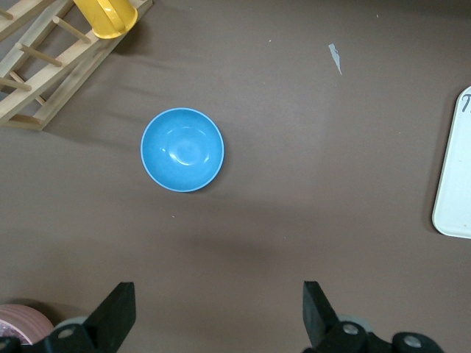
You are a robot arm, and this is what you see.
* **the blue bowl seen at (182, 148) L/R of the gripper:** Left.
* **depth reading for the blue bowl:** 0.498 m.
* **wrist image vertical delta from the tool axis to the blue bowl:** 0.086 m up.
